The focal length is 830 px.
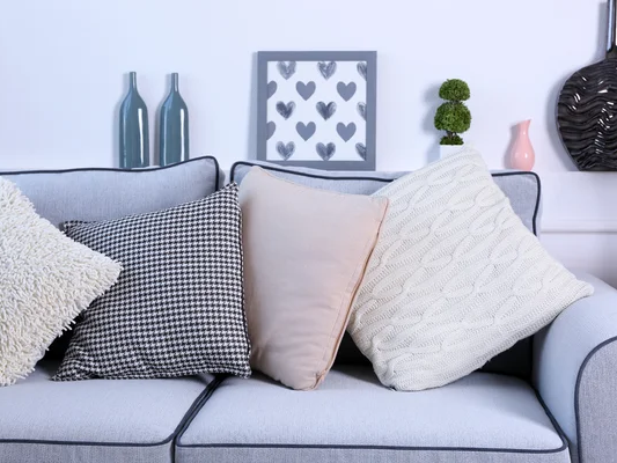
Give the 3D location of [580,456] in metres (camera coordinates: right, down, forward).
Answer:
(0.49, 0.41, 1.49)

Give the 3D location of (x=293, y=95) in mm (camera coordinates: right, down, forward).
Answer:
(-50, -450, 2751)

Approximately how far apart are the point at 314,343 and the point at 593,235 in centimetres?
128

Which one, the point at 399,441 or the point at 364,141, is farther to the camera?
the point at 364,141

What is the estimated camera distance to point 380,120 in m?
2.75

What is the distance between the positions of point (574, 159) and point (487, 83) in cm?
37

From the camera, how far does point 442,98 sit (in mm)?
2708

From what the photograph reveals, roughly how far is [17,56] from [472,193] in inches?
67.5

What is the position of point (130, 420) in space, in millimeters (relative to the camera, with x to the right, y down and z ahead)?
(-332, 353, 1551)

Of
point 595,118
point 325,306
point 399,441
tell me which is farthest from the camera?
point 595,118

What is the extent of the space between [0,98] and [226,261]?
1412 millimetres

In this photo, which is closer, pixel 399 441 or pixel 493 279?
pixel 399 441

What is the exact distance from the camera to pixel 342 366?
2017 millimetres

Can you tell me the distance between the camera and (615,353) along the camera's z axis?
1.48 meters

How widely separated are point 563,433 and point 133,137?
1.73 m

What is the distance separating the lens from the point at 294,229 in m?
1.86

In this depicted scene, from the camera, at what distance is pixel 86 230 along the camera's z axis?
77.5 inches

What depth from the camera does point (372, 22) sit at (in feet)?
8.93

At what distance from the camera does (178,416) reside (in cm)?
160

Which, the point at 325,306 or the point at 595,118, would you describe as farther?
the point at 595,118

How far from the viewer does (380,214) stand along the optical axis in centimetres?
184

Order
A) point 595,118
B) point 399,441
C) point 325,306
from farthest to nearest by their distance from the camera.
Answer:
point 595,118, point 325,306, point 399,441

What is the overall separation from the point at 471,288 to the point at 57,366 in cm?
99
